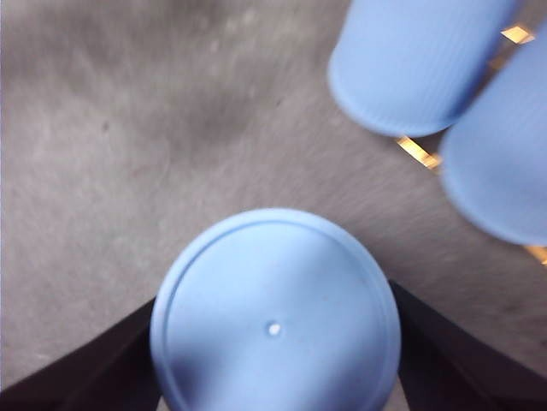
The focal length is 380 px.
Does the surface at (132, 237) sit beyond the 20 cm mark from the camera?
Yes

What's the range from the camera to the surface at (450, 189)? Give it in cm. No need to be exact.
Around 20 cm

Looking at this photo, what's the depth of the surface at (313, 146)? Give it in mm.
Around 260 mm

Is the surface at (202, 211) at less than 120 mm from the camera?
No

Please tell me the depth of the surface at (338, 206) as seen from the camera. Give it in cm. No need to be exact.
Around 24 cm

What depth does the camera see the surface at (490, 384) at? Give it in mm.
Around 70 mm

